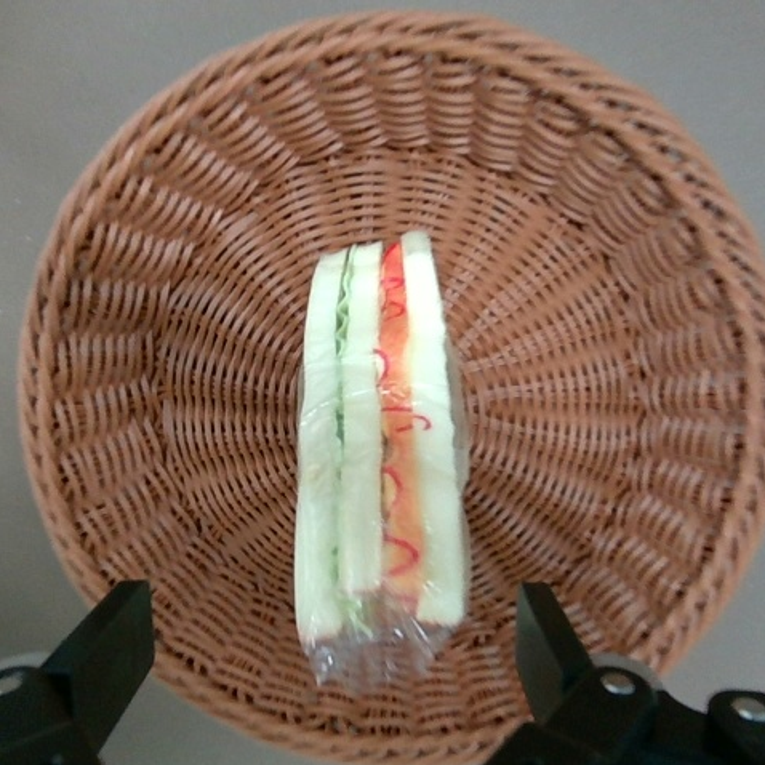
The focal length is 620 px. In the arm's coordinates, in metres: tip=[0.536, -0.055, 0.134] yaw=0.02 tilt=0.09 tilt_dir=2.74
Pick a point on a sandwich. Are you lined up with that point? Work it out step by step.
Sandwich: at (381, 447)
Where the gripper would land: (343, 577)
Error right in the image ≈ 0.009 m
Error up in the image ≈ 0.033 m
Image right, in the arm's axes = (cos(yaw), sin(yaw)) = (cos(0.02), sin(0.02)) = (1.000, 0.020)
Image up, in the arm's axes = (-sin(yaw), cos(yaw)) = (-0.020, 1.000)
Move = error right × image right + error up × image up = 0.009 × (1.000, 0.020) + 0.033 × (-0.020, 1.000) = (0.008, 0.033) m
New position = tip + move = (0.536, -0.055) + (0.008, 0.033) = (0.544, -0.022) m
Length of the move = √(0.008² + 0.033²) = 0.034 m
Lined up (within 0.02 m)? 0.034 ≥ 0.02, so no
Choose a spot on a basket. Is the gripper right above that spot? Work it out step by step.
Basket: at (605, 303)
Where the gripper would land: (343, 577)
Error right in the image ≈ 0.097 m
Error up in the image ≈ 0.076 m
Image right, in the arm's axes = (cos(yaw), sin(yaw)) = (cos(0.02), sin(0.02)) = (1.000, 0.020)
Image up, in the arm's axes = (-sin(yaw), cos(yaw)) = (-0.020, 1.000)
Move = error right × image right + error up × image up = 0.097 × (1.000, 0.020) + 0.076 × (-0.020, 1.000) = (0.095, 0.078) m
New position = tip + move = (0.536, -0.055) + (0.095, 0.078) = (0.631, 0.023) m
Length of the move = √(0.095² + 0.078²) = 0.123 m
Lined up (within 0.02 m)? 0.123 ≥ 0.02, so no
